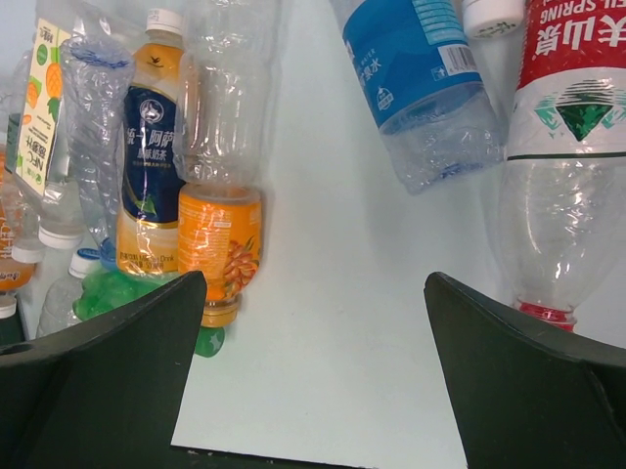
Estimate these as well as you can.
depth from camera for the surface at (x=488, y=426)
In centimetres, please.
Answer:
roughly 9.6 cm
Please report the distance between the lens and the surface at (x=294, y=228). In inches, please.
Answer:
roughly 12.2 in
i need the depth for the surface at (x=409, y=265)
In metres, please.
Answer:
roughly 0.273 m
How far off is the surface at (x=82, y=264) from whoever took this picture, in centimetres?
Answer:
roughly 38.4 cm
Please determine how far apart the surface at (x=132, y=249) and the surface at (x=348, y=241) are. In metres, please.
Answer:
roughly 0.176 m
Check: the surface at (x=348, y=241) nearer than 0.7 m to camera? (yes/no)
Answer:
yes
